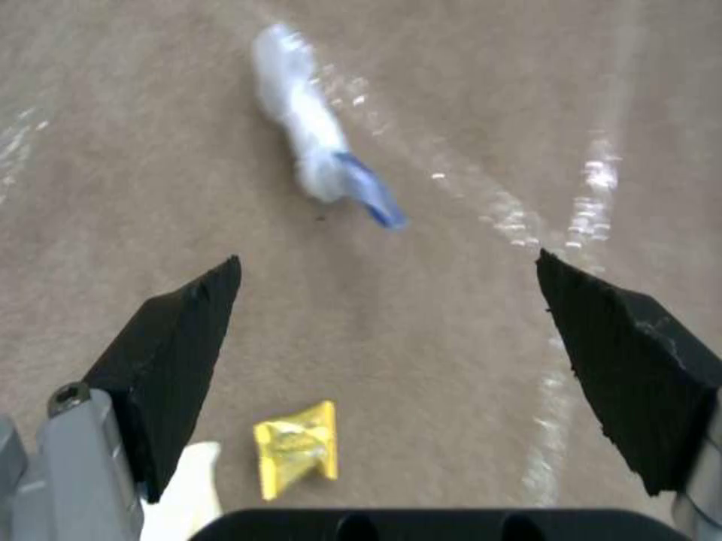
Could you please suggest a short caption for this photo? Gripper above small crumpled items
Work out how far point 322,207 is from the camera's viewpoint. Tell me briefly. About 40.3cm from the camera.
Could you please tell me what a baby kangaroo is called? A joey
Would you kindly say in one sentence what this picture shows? Two dark gripper fingers reach over a brown surface where a small yellow wrapper and a blurry white item with a blue end are lying.
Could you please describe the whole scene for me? A gripper with black fingers and grey mounts is seen over a brown surface crossed by shiny, tape-like strips. A crumpled yellow wrapper lies near the bottom, and a blurry white item with a blue end lies near the top. Part of something pale shows by the left finger.
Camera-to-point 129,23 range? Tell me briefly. About 37.3cm.
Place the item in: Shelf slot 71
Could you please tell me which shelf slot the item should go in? Shelf slot 71
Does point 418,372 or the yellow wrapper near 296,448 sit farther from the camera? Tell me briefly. point 418,372
